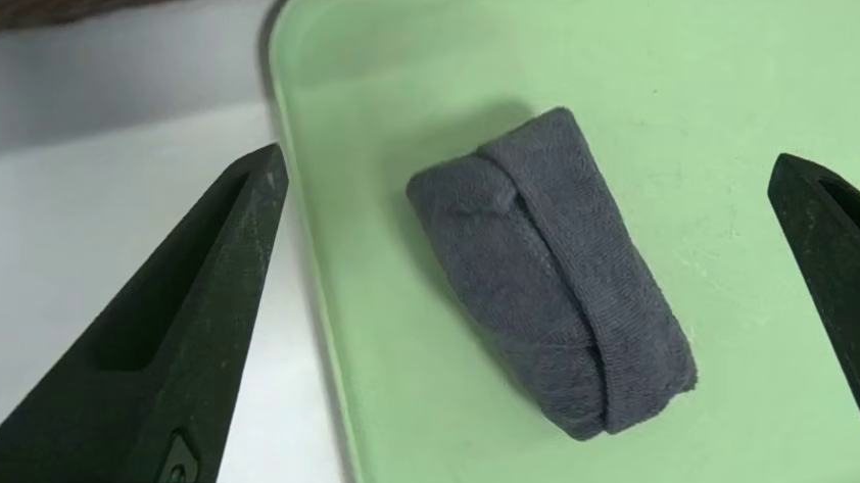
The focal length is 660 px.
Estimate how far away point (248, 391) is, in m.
0.26
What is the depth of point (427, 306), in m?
0.27
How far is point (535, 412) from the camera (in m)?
0.27
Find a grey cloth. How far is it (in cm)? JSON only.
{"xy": [551, 280], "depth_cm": 22.3}
